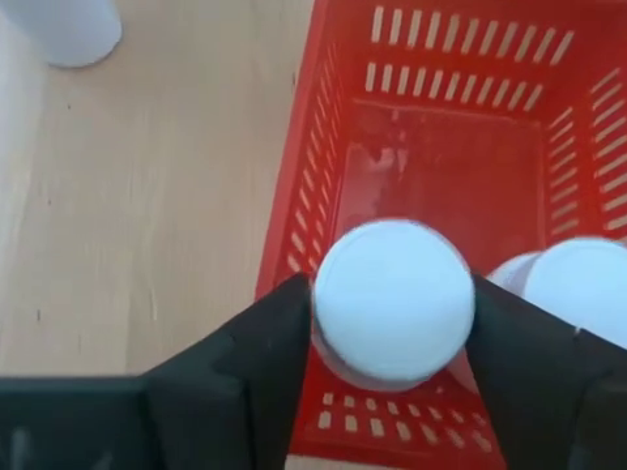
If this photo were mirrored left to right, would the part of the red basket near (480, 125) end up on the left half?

yes

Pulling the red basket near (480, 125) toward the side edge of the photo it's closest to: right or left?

right

